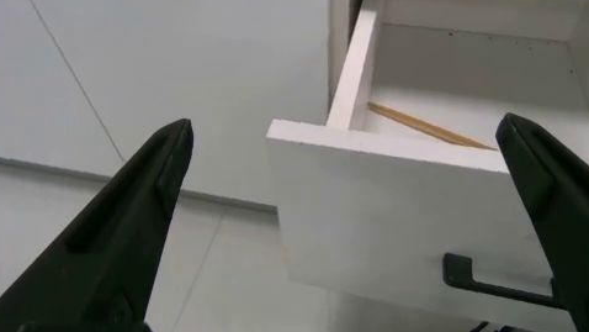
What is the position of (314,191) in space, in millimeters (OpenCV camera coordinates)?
(14, 18, 273)

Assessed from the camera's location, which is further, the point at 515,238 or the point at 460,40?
the point at 460,40

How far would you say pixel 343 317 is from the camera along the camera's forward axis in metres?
0.72

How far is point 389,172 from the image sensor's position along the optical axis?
9.27 inches

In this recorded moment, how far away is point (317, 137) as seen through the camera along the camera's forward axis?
23.5cm

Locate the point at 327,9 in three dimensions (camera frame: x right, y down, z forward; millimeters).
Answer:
(34, -165, 421)

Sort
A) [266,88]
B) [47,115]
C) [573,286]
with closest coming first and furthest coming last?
1. [573,286]
2. [266,88]
3. [47,115]

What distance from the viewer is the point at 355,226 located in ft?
0.98

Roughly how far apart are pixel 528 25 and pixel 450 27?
0.362 feet

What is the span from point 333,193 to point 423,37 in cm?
42.3

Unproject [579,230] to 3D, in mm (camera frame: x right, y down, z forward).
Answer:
(66, 15, 89)

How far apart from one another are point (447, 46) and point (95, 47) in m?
0.49

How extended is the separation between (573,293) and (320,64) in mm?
413

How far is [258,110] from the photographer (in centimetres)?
55.7

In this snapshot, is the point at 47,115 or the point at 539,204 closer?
the point at 539,204

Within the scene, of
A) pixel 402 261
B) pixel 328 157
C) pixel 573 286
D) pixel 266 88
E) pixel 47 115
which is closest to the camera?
pixel 573 286

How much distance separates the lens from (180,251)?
0.81m

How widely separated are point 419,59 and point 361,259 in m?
0.34

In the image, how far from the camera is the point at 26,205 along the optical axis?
90.8cm

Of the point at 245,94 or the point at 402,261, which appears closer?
the point at 402,261

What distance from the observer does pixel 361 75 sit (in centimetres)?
36.4

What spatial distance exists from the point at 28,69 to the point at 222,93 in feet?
1.02

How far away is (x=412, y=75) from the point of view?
0.55 meters
